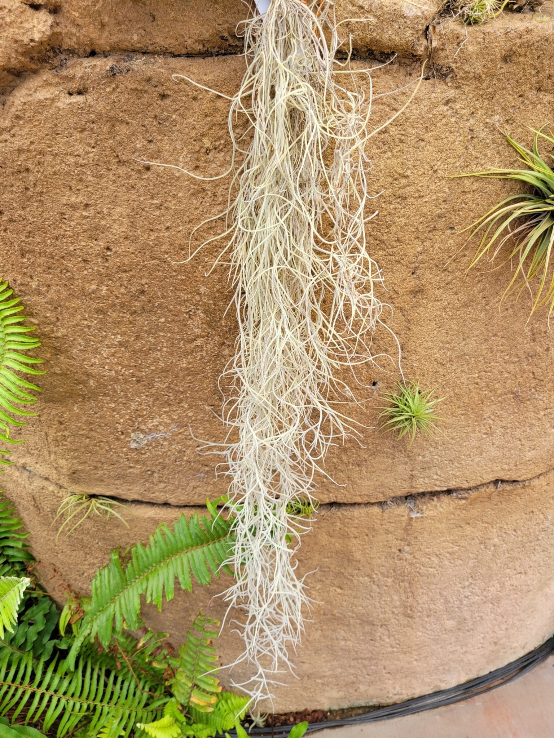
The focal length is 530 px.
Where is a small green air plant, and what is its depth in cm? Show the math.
Position in the image: (85, 510)
Opposite edges: (54, 518), (122, 503)
Span in the image = √((122 − 54)² + (518 − 503)²) = 70 px
Real span ≈ 8.5 cm
Distance = focal length × real span / span in the image = 530 × 8.5 / 70 = 64.4 cm
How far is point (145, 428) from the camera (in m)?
0.588
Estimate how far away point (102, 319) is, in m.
0.532
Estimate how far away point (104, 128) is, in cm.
45.8
